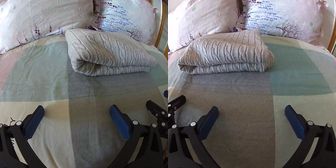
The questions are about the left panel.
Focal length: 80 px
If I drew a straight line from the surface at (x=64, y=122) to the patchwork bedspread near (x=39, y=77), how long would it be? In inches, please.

3.6

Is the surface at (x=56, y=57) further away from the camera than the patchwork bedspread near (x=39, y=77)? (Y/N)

Y

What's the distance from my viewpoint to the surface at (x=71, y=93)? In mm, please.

115

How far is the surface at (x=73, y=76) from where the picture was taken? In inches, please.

5.3

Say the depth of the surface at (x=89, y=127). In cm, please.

8.7

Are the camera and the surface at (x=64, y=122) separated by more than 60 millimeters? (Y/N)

Y

